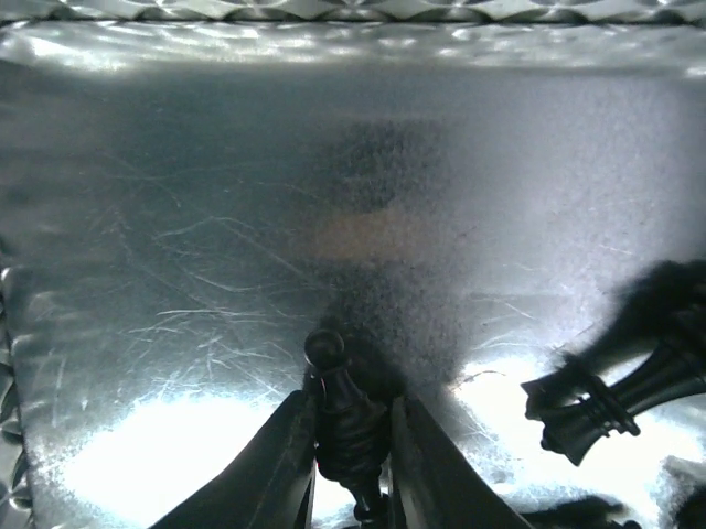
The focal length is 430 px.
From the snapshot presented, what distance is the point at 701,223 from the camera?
0.087 meters

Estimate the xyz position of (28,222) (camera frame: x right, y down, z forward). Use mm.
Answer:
(-71, -9, 93)

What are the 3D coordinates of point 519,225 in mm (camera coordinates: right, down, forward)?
(34, -8, 89)

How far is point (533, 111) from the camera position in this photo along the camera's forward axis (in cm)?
8.4

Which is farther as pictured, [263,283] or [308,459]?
[263,283]

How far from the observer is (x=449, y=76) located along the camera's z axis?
0.084 metres

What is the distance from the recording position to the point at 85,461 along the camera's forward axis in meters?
0.103

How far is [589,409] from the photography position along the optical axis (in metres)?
0.086

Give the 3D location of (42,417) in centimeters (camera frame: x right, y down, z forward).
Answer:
(-7.4, 3.7, 10.2)

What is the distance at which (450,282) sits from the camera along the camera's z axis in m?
0.092

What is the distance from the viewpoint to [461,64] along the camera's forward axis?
0.273ft

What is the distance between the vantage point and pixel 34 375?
100 mm

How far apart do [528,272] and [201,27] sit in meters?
0.082

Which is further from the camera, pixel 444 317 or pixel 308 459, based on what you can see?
pixel 444 317

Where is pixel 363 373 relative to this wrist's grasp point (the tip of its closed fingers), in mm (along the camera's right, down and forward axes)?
(1, -8, 1)

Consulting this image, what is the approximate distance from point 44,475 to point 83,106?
8.8cm

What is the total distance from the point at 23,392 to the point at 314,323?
0.236 ft

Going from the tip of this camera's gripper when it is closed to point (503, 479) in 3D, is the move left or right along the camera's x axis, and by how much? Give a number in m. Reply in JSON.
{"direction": "right", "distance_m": 0.034}

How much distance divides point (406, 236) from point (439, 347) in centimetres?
2.6

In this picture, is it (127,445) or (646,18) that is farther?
(127,445)

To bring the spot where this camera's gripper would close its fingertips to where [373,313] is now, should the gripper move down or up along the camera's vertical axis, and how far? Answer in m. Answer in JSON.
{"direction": "up", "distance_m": 0.022}

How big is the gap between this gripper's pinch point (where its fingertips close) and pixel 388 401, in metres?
0.007

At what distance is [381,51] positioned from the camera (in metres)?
0.083

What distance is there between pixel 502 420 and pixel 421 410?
0.029 m

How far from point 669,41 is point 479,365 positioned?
0.239ft
